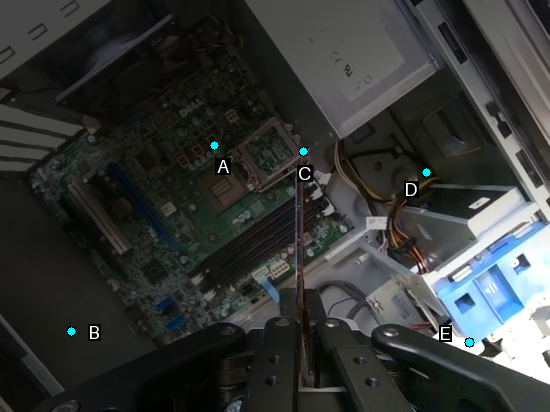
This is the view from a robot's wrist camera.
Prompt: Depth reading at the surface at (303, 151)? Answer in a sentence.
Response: Along the camera's viewing axis, the surface at (303, 151) is 328 mm out.

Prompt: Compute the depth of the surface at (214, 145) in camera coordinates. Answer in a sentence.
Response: The distance between the lens and the surface at (214, 145) is 343 mm.

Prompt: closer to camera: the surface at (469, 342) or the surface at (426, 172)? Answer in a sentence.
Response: Of the surface at (469, 342) and the surface at (426, 172), the lower depth value goes to the surface at (469, 342).

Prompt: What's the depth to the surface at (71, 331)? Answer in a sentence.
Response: The surface at (71, 331) sits 280 mm from the camera.

